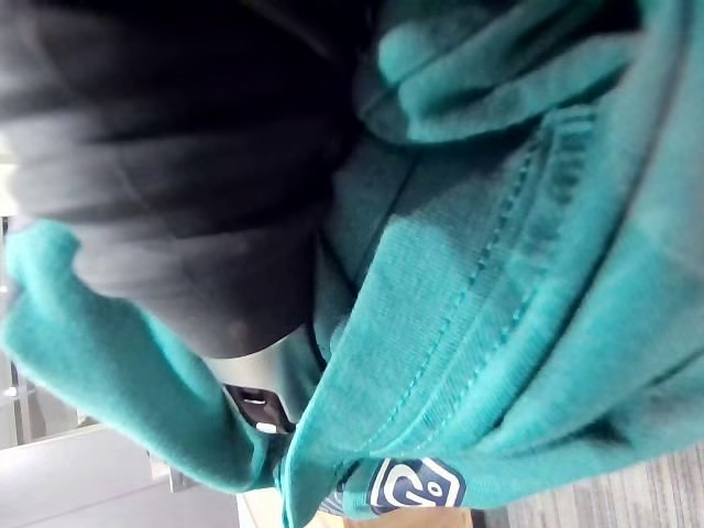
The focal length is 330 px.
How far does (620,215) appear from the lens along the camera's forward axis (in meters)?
0.047

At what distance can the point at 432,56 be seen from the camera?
0.048 meters

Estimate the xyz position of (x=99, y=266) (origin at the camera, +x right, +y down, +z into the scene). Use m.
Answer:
(-0.045, -0.002, 0.061)

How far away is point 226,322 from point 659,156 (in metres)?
0.074

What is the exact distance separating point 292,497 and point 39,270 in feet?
0.292

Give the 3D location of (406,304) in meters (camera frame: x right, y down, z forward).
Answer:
(0.012, 0.005, 0.065)

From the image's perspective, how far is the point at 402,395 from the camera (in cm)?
7.2

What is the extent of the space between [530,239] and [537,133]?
1.6 cm

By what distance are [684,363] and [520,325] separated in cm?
2.6

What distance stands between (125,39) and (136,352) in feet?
0.219

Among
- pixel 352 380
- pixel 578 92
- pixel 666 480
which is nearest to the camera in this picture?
pixel 578 92

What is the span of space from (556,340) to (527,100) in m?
0.038

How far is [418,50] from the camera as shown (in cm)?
4.8

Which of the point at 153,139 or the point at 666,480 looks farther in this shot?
the point at 666,480

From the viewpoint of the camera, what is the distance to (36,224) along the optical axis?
6.6 centimetres

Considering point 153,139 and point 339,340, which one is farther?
point 339,340

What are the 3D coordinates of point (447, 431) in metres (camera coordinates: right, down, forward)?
(0.022, 0.033, 0.071)

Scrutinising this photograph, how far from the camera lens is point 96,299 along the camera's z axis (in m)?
0.074

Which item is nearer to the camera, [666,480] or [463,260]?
[463,260]

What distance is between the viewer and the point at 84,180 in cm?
5.1

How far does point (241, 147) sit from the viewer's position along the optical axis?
0.052 m

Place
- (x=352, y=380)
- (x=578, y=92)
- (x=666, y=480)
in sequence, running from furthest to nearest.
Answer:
(x=666, y=480)
(x=352, y=380)
(x=578, y=92)

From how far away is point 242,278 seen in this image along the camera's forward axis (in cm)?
6.2
